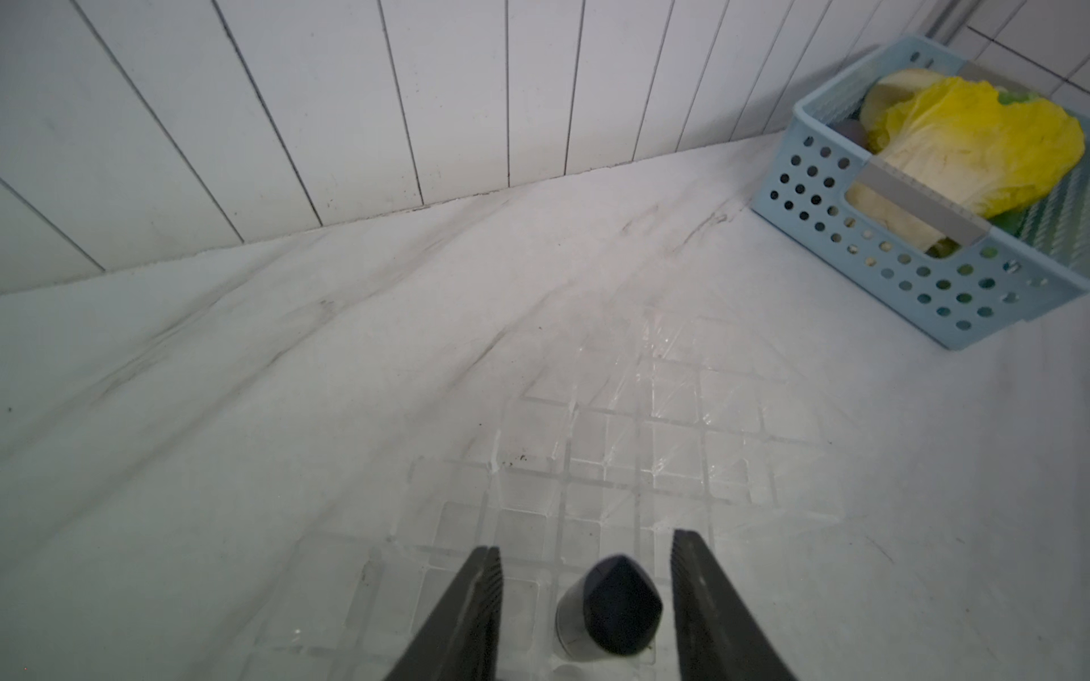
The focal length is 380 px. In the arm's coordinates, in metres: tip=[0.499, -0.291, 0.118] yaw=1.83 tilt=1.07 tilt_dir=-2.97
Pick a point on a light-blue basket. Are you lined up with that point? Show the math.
Light-blue basket: pixel (1005, 280)
Where the gripper would land if lowered vertically: (532, 586)
Gap right in the image ≈ 0.279 m
Gap up in the image ≈ 0.151 m
Image right, in the arm's axes = (cos(yaw), sin(yaw)) = (cos(1.83), sin(1.83)) = (-0.256, 0.967)
Image up, in the arm's axes = (-sin(yaw), cos(yaw)) = (-0.967, -0.256)
Move = gap right · image right + gap up · image up = 0.279 · (-0.256, 0.967) + 0.151 · (-0.967, -0.256) = (-0.217, 0.231) m
Goal = tip + move = (0.499, -0.291) + (-0.217, 0.231) = (0.282, -0.060) m
Length of the move = √((-0.217)² + 0.231²) = 0.317 m
Lined up (within 0.02 m)? 0.317 ≥ 0.02, so no
